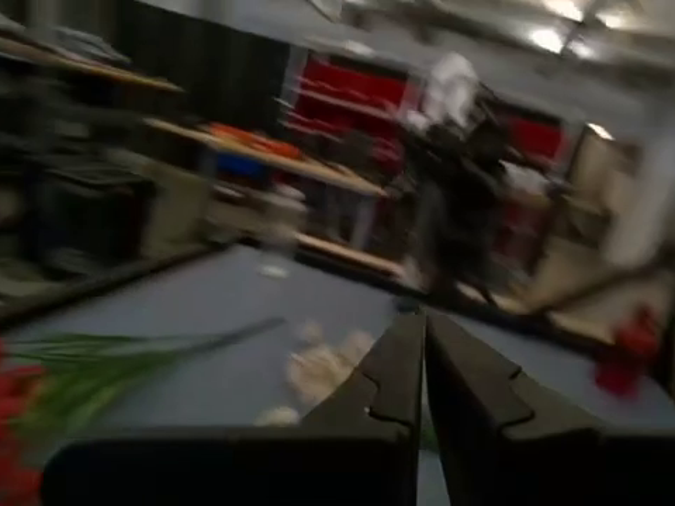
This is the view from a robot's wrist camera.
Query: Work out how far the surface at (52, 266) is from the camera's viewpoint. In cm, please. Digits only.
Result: 235
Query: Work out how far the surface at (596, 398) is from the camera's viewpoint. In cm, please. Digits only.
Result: 56
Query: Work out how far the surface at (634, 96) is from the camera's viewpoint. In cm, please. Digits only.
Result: 377
